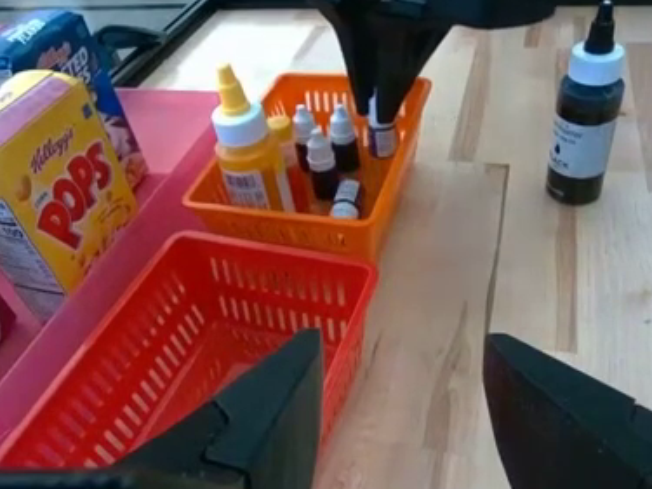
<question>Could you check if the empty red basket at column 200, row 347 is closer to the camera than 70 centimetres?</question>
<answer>Yep.</answer>
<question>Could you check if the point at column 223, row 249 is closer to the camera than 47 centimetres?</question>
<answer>Yep.</answer>
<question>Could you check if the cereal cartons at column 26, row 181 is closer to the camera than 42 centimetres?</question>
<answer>Yep.</answer>
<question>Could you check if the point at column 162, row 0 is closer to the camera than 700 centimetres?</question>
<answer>Yep.</answer>
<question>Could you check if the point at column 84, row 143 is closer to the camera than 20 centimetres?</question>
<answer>Nope.</answer>
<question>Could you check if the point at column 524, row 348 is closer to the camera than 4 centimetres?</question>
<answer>Nope.</answer>
